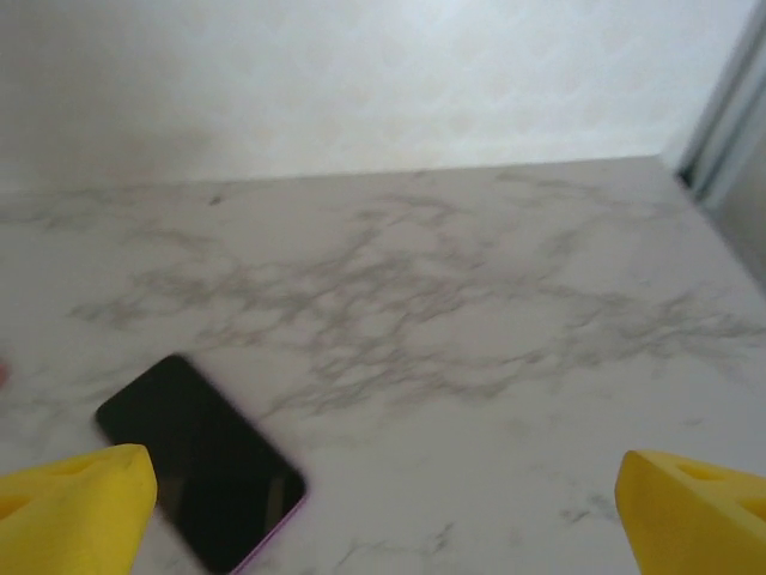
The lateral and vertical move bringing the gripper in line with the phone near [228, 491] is 3.6 inches left and 5.9 inches down.
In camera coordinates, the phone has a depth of 10.8 inches.
